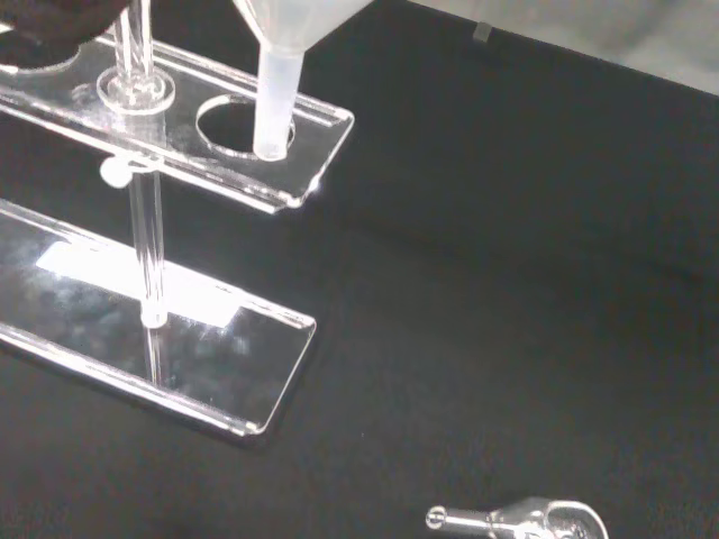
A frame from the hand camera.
How far from the camera would you say point column 479, row 321 is? Reply in plain English.
=> Around 512 mm.
closer to camera: point column 579, row 197 or point column 665, row 344? Reply in plain English.
=> Point column 665, row 344.
Camera distance of point column 200, row 308? Reply in plain English.
=> 474 mm.
Now determine: point column 461, row 89 or point column 15, row 377, which is farther from the camera? Reply in plain English.
=> I'd go with point column 461, row 89.
Camera distance of point column 357, row 458? Reply in plain English.
=> Depth: 422 mm.
